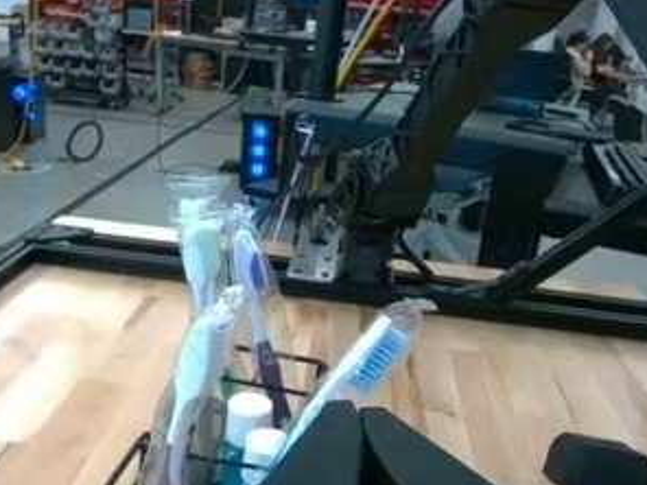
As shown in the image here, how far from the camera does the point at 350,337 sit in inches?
27.25

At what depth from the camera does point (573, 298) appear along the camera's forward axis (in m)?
0.82

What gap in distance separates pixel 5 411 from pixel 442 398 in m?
0.35

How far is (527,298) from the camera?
0.81 meters

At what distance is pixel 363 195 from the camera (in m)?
0.75

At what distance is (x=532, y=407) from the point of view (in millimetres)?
609

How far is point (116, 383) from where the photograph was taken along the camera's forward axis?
56.0cm

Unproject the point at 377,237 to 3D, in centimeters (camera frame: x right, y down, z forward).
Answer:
(5.7, -0.4, 77.4)

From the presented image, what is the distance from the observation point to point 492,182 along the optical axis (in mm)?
1140

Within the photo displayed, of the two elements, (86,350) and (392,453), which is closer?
(392,453)

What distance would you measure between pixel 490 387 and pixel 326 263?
0.785 feet

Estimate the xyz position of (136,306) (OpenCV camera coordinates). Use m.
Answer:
(-0.187, 0.065, 0.695)

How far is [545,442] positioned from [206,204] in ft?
1.19

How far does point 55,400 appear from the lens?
525mm

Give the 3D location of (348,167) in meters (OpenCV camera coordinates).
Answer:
(0.025, -0.077, 0.753)

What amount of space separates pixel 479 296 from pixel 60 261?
466mm

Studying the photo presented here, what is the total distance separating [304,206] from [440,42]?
0.25 m

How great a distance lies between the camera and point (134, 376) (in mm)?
574

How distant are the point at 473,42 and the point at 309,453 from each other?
53.0cm
